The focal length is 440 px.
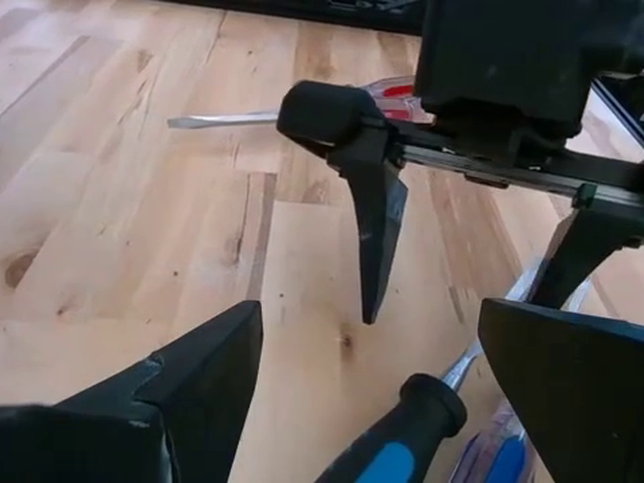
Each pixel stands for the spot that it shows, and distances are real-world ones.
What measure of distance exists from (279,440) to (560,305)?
0.441ft

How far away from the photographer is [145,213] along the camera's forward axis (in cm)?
28.7

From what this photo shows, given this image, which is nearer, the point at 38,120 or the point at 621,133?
the point at 38,120

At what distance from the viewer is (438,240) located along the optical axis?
30.1 cm

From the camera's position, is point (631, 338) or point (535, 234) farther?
point (535, 234)

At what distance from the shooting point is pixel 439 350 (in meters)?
0.239

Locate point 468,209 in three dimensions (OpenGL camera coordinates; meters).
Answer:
(0.112, 0.024, -0.328)

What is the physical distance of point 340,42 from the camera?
52.0 cm

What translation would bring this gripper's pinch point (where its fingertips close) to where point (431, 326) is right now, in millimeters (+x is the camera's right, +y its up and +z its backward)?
(50, -29, -141)

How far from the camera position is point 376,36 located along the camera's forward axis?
0.546 meters

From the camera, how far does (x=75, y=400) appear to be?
0.204ft

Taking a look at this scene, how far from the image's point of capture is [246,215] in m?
0.297

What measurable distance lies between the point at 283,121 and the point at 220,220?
0.113 m

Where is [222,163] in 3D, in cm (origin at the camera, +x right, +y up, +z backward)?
(-7.6, 6.0, -33.4)

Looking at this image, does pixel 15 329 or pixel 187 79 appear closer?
pixel 15 329

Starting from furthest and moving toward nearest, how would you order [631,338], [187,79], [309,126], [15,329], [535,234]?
[187,79] → [535,234] → [15,329] → [309,126] → [631,338]

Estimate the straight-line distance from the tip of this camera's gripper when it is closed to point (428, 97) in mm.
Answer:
70

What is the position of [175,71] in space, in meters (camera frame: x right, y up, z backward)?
(-0.142, 0.164, -0.425)

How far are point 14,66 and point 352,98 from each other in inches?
14.54

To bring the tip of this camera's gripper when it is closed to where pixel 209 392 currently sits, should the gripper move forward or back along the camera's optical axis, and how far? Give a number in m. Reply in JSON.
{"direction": "back", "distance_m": 0.034}

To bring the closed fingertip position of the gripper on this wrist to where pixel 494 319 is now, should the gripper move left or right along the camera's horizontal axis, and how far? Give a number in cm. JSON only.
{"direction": "right", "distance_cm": 2.5}

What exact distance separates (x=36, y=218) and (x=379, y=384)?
0.230 meters

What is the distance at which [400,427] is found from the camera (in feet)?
0.582

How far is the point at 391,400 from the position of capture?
215 mm

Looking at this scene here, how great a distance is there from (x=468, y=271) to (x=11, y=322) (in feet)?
0.861

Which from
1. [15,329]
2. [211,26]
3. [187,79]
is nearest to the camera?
[15,329]

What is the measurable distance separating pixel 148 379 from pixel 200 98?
36.9cm
